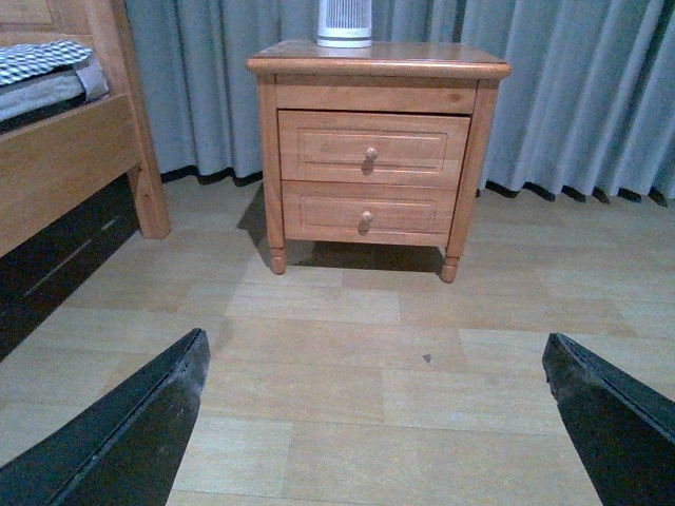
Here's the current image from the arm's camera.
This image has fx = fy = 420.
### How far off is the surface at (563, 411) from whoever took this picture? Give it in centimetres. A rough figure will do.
9 centimetres from the camera.

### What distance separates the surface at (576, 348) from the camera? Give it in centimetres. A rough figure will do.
9 centimetres, roughly.

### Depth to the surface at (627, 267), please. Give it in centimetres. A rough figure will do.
106 centimetres, roughly.

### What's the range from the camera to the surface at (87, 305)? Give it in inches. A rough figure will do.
I'd estimate 36 inches.

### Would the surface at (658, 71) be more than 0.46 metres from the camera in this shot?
yep

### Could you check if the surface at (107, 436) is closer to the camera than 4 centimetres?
nope

